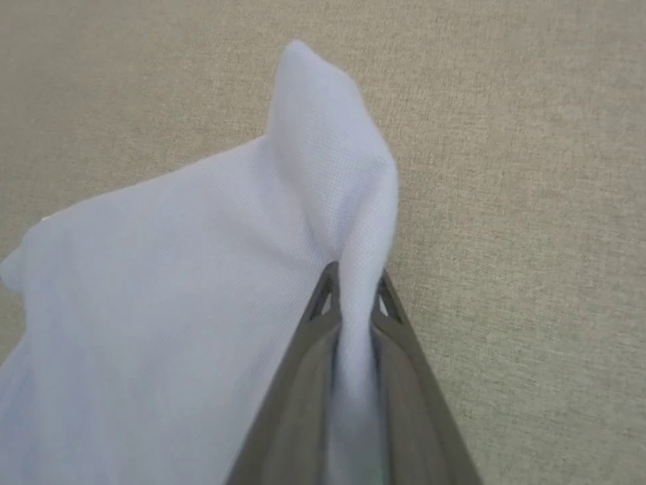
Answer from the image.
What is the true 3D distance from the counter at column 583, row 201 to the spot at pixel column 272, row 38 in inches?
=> Approx. 8.3 in
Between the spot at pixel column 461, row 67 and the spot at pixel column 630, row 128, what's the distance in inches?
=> Approx. 3.6 in
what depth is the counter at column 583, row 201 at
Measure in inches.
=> Approx. 5.8 in
